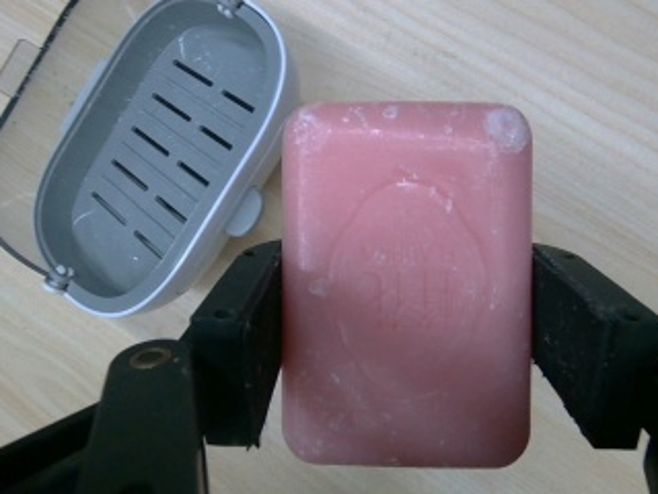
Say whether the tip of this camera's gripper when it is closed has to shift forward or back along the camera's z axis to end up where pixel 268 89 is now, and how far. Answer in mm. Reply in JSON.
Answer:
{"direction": "forward", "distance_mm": 38}

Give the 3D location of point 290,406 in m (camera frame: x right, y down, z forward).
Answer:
(-0.007, 0.031, 0.088)

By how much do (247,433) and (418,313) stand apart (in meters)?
0.036

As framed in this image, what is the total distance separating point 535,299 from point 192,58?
0.160 m

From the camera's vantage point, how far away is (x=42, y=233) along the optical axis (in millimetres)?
184

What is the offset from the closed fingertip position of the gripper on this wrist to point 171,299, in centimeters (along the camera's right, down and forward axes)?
(-7.5, 1.3, 5.5)

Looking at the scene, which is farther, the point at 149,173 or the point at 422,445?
the point at 149,173

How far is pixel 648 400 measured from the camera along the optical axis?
65 mm

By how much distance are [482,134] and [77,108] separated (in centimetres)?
16.9

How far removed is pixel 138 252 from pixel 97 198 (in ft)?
0.108

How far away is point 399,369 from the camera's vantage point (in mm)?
84

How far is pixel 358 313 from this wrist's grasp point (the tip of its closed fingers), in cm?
3.0

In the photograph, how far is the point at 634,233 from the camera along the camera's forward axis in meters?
0.180

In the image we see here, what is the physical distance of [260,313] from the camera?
77 millimetres

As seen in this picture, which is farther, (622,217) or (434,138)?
(622,217)

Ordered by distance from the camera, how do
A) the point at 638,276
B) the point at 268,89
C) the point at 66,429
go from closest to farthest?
1. the point at 66,429
2. the point at 268,89
3. the point at 638,276

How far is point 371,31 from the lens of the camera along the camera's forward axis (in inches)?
7.89

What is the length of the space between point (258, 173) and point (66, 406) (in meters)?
0.163

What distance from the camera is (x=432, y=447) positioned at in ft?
0.274

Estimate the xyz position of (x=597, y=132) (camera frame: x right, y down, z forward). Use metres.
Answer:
(0.115, -0.049, 0.183)

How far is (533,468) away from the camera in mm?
188

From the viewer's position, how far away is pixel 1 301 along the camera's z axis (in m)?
0.236

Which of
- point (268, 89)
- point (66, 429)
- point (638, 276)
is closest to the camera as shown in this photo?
point (66, 429)

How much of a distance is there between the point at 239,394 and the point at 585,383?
0.184 ft

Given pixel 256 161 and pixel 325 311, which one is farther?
pixel 256 161

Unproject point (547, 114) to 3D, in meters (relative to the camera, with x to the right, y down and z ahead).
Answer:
(0.095, -0.058, 0.186)

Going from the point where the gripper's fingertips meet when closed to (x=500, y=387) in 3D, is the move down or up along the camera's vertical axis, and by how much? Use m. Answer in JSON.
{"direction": "down", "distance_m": 0.020}
